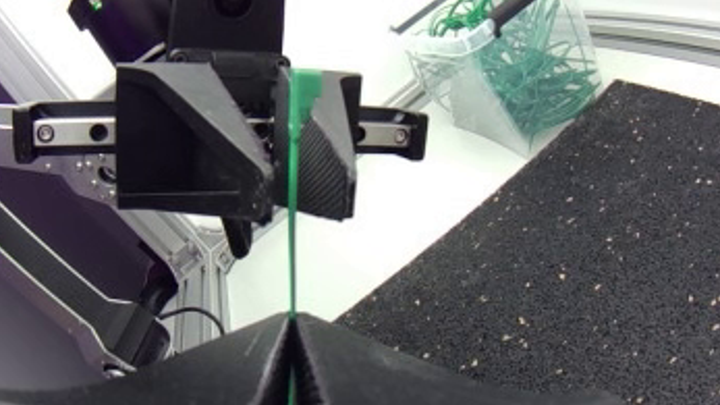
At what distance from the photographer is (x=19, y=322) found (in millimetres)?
1353

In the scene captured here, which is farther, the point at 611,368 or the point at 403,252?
the point at 403,252

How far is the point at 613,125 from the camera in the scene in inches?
17.88

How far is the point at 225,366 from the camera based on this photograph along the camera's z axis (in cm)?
6.3

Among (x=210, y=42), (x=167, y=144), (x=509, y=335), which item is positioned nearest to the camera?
(x=167, y=144)

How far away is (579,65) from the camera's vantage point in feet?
1.61

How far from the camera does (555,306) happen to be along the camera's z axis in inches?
13.65

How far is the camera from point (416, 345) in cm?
40.5

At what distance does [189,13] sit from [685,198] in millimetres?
387

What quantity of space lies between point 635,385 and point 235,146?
0.953ft

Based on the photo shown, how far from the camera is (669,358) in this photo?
25.2cm

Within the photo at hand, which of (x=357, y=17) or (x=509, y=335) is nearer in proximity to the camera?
(x=509, y=335)

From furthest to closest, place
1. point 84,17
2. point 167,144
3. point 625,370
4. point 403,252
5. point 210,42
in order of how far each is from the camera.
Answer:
point 403,252, point 625,370, point 84,17, point 210,42, point 167,144

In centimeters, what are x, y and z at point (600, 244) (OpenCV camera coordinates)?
(20.5, 3.5, 36.2)

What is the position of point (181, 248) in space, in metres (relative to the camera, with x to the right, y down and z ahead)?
(-0.307, 0.080, 0.772)

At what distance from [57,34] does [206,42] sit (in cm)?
66.1

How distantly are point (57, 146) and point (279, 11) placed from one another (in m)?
0.10

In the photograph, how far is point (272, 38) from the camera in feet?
0.61

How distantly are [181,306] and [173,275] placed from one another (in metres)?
0.14

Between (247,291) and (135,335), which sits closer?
(135,335)

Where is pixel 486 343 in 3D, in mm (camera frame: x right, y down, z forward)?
(104, 113, 361)

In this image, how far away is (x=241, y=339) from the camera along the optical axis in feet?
0.26

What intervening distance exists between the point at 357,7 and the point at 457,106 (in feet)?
0.95
